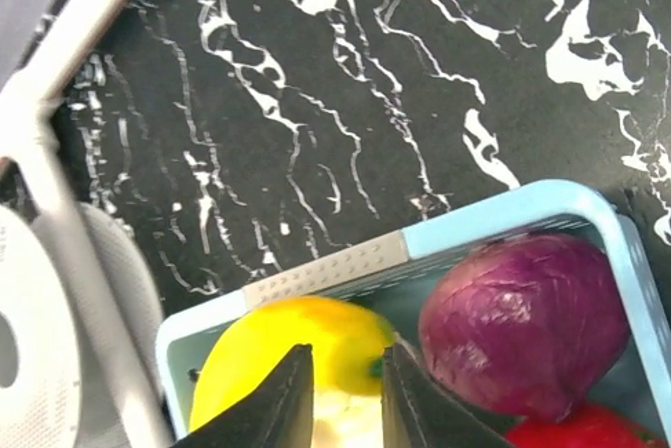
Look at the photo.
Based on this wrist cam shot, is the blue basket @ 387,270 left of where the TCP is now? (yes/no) No
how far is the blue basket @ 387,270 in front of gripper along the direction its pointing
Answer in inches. Looks like 2.4 inches.
